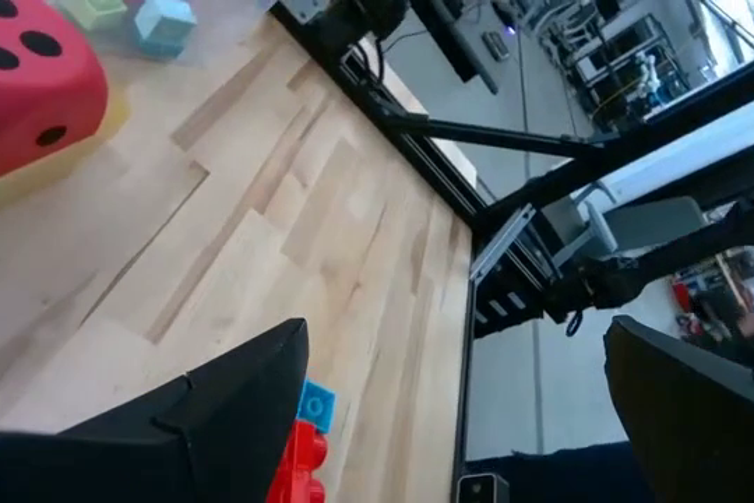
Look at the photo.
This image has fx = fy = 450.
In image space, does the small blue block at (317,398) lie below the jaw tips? yes
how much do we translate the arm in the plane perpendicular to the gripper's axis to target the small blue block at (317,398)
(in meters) left by 0.085; down by 0.170
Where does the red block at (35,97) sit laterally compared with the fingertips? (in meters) left by 0.195
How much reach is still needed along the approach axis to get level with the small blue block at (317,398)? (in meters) 0.197
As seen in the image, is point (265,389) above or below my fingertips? below
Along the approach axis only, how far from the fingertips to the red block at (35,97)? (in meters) 0.134
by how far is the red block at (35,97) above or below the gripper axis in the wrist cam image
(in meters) up by 0.054
